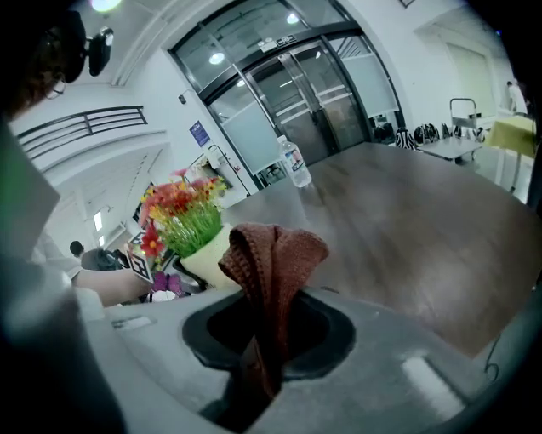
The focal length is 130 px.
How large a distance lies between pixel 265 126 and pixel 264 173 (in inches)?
39.88

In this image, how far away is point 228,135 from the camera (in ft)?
7.683

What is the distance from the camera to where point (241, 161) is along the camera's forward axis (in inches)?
101.06

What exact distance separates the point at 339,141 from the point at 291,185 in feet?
7.858

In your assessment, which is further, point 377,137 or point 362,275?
point 377,137

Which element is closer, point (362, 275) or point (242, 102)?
point (362, 275)

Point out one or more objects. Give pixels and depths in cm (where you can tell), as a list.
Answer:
- clear plastic water bottle [295,163]
- brown knitted cloth [271,272]: 7.9 cm

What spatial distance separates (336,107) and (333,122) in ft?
0.987

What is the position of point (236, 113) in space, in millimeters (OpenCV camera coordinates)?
(-688, -2037, 2089)

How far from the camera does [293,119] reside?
2.041 metres

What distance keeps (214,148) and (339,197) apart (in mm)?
2482

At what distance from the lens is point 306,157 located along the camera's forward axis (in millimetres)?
2424

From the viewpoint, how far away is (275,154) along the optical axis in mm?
2460

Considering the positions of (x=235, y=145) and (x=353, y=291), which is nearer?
(x=353, y=291)

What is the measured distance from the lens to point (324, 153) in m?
2.320

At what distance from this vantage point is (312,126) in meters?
2.057

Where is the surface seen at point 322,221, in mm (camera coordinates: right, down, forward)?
(112, 10, 266)

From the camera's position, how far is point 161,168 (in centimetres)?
247.9
